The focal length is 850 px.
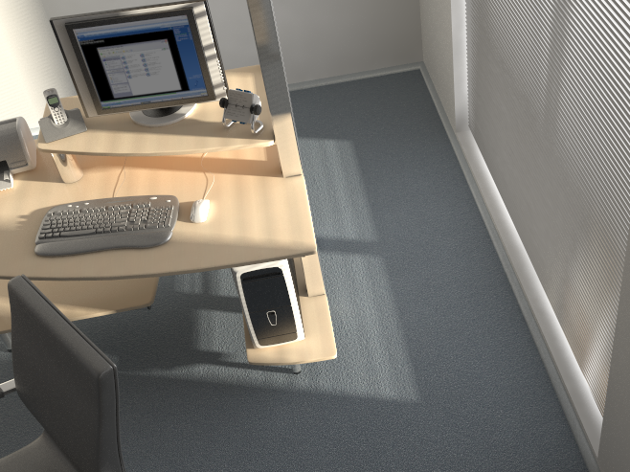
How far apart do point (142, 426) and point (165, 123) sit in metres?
1.12

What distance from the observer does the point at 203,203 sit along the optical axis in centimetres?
291

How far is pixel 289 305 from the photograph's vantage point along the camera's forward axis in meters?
3.07

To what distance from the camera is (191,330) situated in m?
3.54

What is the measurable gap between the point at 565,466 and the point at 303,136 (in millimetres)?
2358

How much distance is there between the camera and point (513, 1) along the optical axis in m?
3.03

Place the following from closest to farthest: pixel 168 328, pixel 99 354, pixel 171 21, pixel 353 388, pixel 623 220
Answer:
pixel 99 354, pixel 623 220, pixel 171 21, pixel 353 388, pixel 168 328

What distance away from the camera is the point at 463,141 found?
4206 millimetres

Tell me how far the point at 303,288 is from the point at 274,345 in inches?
12.8

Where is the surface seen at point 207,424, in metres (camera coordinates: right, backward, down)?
(-0.40, -3.16, 0.70)

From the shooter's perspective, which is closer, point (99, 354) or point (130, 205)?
point (99, 354)

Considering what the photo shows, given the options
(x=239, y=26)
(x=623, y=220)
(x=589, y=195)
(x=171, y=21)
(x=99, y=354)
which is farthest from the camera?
(x=239, y=26)

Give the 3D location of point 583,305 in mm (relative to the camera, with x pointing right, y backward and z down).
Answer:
(907, -2809, 236)

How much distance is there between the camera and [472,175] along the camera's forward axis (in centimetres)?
402

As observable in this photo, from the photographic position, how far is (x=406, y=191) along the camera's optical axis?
4.05 meters

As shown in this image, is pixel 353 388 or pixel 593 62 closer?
pixel 593 62

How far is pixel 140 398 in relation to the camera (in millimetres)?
3301

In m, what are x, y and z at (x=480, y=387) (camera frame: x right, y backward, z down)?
(0.61, -3.09, 0.56)

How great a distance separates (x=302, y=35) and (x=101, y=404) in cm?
311

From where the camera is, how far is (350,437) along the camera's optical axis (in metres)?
3.01

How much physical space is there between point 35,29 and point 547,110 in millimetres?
2884

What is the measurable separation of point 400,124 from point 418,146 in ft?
0.76
